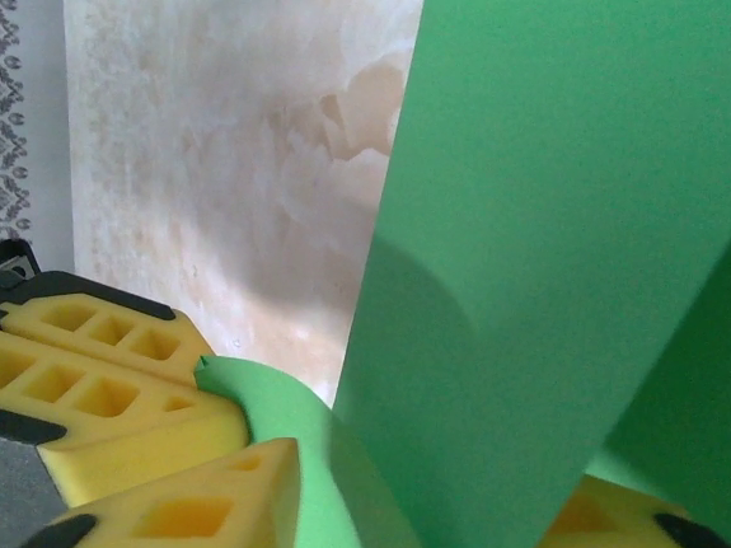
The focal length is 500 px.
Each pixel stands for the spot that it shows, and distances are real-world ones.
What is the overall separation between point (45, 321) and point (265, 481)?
8.5 centimetres

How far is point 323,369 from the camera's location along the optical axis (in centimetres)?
17.6

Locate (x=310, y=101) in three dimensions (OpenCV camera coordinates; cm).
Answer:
(-1.8, -5.8, 16.9)

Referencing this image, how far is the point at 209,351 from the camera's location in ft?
0.428

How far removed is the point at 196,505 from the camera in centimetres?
7.1

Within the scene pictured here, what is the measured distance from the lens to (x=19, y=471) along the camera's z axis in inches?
3.78

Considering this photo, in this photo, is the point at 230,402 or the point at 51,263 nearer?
the point at 230,402

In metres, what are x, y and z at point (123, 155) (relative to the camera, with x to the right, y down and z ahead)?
(-0.177, -0.087, 0.368)

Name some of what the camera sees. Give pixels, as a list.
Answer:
- raised sheet [539, 257]

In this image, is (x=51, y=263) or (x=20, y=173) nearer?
(x=20, y=173)

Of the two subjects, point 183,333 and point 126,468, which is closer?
point 126,468

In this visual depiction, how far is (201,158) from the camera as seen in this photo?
0.816ft

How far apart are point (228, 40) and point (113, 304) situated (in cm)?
13.6

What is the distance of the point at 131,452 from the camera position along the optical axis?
10.1 centimetres

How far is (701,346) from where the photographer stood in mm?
80

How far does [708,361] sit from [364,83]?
112mm

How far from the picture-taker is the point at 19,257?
16.1cm

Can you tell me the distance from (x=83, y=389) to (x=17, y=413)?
1.2 cm
